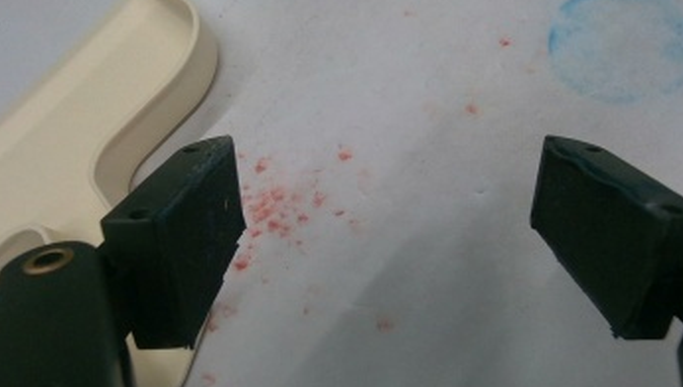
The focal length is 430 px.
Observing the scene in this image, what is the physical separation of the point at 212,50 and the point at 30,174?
10.2cm

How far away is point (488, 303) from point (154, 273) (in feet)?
0.275

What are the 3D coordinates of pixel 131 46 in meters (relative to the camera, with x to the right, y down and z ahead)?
(-0.103, -0.072, 0.215)

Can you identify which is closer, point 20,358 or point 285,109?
point 20,358

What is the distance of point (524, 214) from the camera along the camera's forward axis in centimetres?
12.1

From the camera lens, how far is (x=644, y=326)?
74 mm

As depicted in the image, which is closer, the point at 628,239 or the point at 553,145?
the point at 628,239

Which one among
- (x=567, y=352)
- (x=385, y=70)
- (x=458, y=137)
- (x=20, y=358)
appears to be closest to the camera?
(x=20, y=358)

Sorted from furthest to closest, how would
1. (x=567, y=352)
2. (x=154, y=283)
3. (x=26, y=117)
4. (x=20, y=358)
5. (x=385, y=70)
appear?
(x=26, y=117) → (x=385, y=70) → (x=567, y=352) → (x=154, y=283) → (x=20, y=358)

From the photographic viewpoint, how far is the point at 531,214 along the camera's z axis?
114mm

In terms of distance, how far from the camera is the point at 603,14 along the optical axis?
13.8cm

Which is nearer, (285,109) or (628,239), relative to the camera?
(628,239)

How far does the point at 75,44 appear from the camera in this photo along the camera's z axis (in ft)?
0.759

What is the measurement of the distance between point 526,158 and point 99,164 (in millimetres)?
148

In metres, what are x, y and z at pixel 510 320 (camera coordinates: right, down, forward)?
(0.045, 0.034, 0.111)

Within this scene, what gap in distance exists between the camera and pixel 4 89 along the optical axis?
238 millimetres

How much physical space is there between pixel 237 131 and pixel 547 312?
0.126 metres

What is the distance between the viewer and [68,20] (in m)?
0.247

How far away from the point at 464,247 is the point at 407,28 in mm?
90

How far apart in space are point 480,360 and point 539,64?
0.316 feet

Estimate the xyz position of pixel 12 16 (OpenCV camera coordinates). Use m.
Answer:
(-0.198, -0.107, 0.268)

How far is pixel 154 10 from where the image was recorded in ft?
0.709

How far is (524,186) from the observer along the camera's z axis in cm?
12.4
